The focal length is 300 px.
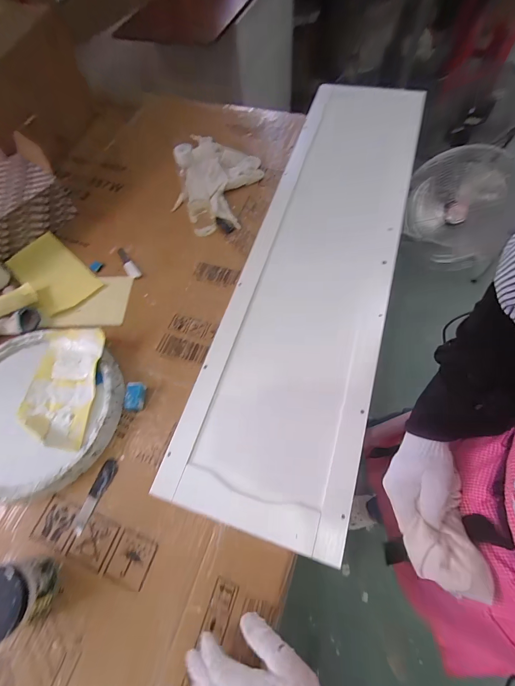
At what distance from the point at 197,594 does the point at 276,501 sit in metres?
0.164

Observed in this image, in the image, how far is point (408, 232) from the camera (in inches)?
50.72

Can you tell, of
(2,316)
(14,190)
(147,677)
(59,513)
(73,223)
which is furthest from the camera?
(73,223)

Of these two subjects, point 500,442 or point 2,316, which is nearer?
point 500,442

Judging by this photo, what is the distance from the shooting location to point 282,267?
68.0cm

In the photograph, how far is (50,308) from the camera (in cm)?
63.0

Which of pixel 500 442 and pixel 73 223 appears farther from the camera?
pixel 73 223

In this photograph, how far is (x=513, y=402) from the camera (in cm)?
34.7

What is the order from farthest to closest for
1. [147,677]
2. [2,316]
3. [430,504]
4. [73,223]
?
1. [73,223]
2. [2,316]
3. [147,677]
4. [430,504]

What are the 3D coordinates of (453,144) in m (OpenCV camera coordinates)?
(0.924, -0.937, 1.429)

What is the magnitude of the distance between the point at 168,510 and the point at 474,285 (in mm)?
1499

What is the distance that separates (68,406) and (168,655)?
38.7 centimetres

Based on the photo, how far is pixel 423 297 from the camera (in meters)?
1.355

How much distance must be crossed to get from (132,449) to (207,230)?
0.509 metres

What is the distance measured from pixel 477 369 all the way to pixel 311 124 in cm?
78.7

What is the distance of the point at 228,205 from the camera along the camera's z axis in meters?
0.741

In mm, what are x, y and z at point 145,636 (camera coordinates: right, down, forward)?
(-150, 394, 382)

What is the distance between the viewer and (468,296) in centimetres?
133.1

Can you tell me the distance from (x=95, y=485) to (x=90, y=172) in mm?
801

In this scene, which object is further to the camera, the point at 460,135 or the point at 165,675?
the point at 460,135

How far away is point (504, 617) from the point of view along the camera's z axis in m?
0.301

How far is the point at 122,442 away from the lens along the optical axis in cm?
49.7

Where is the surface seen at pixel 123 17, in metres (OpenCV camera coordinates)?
(-0.586, -1.414, 1.328)
